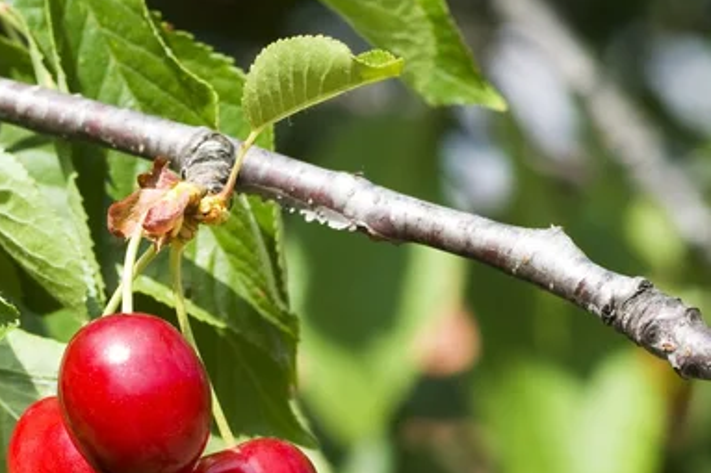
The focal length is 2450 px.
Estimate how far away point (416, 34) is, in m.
0.38
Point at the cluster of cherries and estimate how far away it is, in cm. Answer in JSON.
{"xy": [160, 470], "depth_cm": 30.8}
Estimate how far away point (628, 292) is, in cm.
28.8
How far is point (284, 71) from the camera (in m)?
0.31
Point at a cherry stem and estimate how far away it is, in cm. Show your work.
Location: (192, 338)
Opposite edges: (173, 245), (229, 446)
Size in pixels = sqrt((229 - 173)^2 + (446 - 245)^2) = 209 px
Real size ≈ 2.7 cm
Distance = focal length * real size / size in pixels = 2450 * 2.7 / 209 = 31.7 cm
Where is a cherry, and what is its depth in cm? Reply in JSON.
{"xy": [136, 401], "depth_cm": 30.2}
